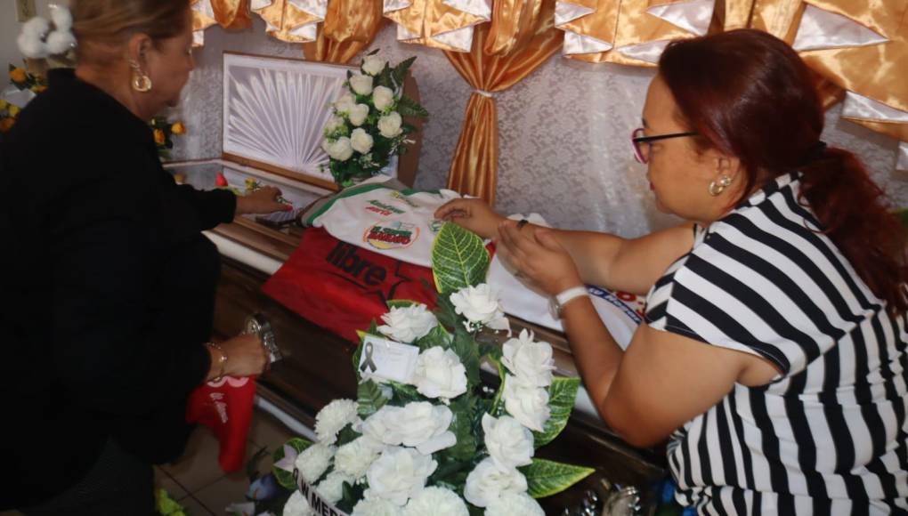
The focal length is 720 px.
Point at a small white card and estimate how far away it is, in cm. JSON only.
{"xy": [388, 359], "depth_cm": 109.4}
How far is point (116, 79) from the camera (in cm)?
126.2
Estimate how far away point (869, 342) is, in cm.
107.3
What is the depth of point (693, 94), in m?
1.07
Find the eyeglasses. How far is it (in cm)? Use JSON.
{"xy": [645, 141], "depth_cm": 118.2}
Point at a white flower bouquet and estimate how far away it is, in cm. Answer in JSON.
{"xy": [438, 411], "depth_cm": 103.3}
